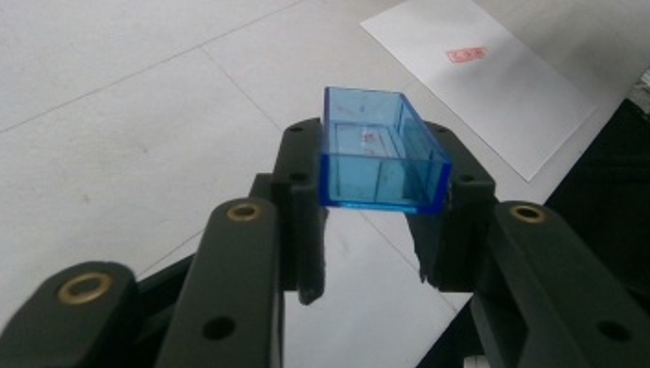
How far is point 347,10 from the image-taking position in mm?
275

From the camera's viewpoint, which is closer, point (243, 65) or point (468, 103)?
point (243, 65)

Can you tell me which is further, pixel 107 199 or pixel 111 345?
pixel 107 199

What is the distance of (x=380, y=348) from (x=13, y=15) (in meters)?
0.248

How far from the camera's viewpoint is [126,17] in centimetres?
23.0

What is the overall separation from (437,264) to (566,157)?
0.212 m

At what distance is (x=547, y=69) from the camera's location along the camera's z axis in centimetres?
29.3

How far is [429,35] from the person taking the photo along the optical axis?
0.281m

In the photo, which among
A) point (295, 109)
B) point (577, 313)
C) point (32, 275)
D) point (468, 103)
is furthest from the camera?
point (468, 103)

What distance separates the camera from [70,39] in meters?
0.214

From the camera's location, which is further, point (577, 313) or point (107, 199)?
point (107, 199)

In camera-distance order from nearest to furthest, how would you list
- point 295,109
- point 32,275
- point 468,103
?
point 32,275
point 295,109
point 468,103

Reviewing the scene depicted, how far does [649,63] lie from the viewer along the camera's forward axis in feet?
1.077

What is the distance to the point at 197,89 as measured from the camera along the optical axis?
0.711 ft

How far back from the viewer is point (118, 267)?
0.064 m

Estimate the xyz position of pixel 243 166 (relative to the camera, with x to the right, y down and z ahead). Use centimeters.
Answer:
(-4.0, -0.9, 20.0)

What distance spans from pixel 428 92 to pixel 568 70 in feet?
0.426

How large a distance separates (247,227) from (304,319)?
0.109 metres

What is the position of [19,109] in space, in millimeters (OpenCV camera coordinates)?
(-142, -35, 189)

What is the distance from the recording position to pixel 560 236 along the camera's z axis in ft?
0.232

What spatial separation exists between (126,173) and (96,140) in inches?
0.90

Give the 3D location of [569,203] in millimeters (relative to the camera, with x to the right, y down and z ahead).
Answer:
(152, 12, 242)
